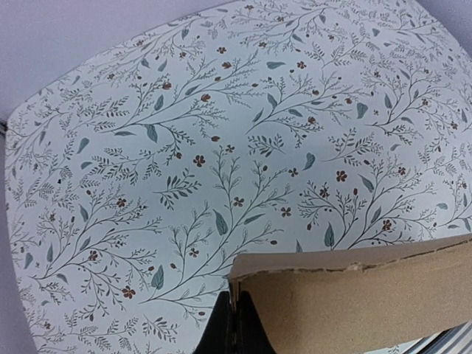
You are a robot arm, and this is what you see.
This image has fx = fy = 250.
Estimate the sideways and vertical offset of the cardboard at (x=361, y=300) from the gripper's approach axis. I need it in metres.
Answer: right by 0.071m and down by 0.027m
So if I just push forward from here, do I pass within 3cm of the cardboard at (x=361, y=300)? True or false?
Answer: false
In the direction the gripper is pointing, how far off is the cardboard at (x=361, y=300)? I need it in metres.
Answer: 0.014m
